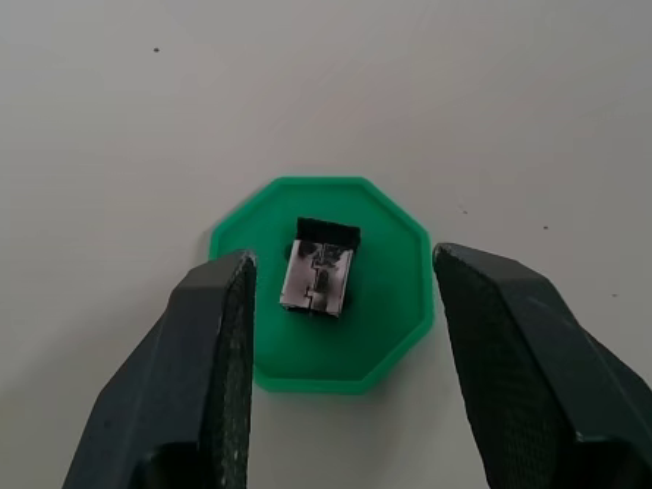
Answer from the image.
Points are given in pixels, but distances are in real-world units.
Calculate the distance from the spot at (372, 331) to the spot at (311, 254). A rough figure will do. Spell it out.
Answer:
Two centimetres.
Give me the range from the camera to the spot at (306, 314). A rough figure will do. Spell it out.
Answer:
Eleven centimetres.
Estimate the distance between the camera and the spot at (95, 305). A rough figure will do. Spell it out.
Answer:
Twelve centimetres.
